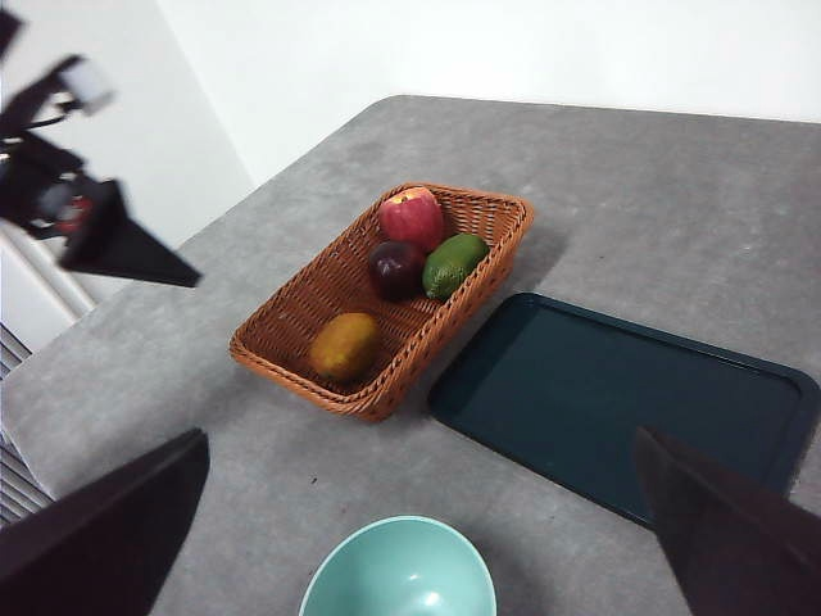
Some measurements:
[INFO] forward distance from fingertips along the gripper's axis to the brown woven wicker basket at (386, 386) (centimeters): 30.5
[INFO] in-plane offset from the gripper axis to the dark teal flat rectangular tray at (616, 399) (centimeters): right: 15.4; down: 16.3
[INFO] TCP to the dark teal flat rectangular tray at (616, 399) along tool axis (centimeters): 29.6
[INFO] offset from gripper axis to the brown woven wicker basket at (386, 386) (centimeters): left: 2.8; down: 15.6
